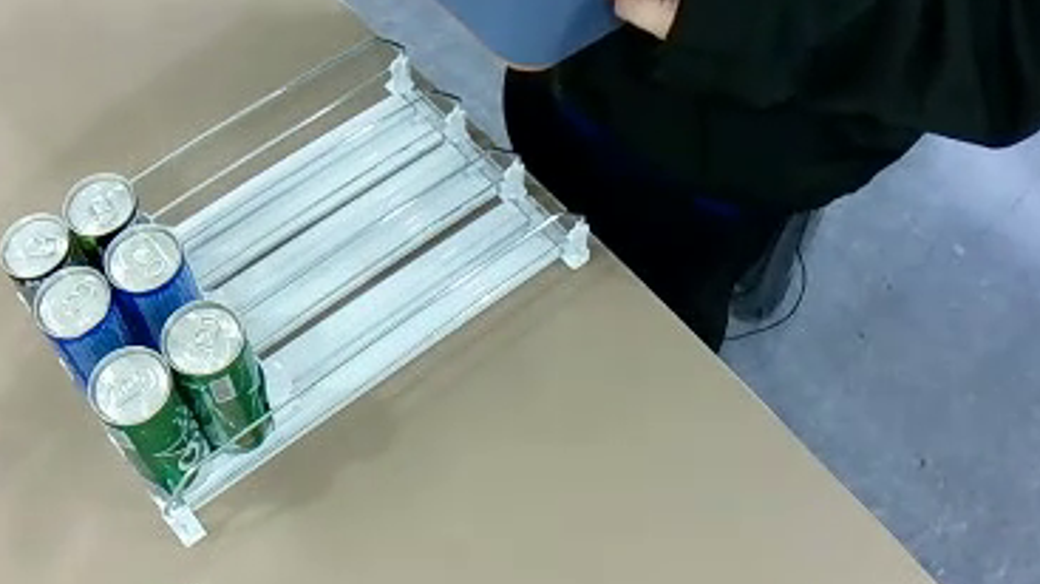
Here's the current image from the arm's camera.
Operator: How far off is the blue can located at (143,262) from whoever took this picture?
Robot: 62.7 cm
Operator: How far off is the rack located at (349,214) from whoever took this picture?
Robot: 81.0 cm
Operator: Before I do anything, I need to know how wide the blue can located at (143,262) is.
Robot: 4.9 cm
